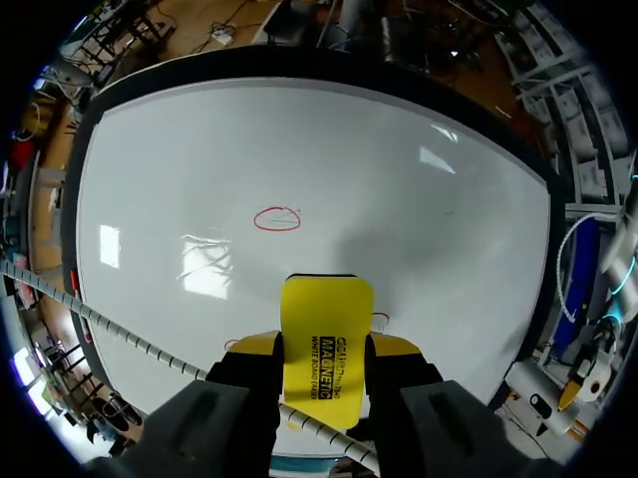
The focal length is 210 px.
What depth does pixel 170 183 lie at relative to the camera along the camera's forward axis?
0.180 meters

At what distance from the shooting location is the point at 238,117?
0.591ft

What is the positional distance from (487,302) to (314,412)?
0.284 m

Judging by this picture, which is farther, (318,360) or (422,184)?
(422,184)

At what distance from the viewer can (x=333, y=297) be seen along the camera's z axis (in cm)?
9.6

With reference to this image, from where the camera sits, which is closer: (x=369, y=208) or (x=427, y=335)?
(x=369, y=208)

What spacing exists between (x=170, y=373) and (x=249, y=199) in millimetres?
278

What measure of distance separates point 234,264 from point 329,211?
0.352ft

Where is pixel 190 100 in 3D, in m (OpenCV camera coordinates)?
(-0.161, -0.174, 0.170)

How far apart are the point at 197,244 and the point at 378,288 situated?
0.636ft

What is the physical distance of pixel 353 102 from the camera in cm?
18.9

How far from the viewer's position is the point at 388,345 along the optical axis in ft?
0.283

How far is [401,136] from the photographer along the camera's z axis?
0.646ft

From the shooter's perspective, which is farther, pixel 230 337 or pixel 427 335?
pixel 427 335

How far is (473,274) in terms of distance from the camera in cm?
22.2

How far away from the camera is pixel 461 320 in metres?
0.228

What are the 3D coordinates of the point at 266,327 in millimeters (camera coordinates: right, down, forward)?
(-61, 88, 205)

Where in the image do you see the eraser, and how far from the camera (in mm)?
[327, 310], 95 mm
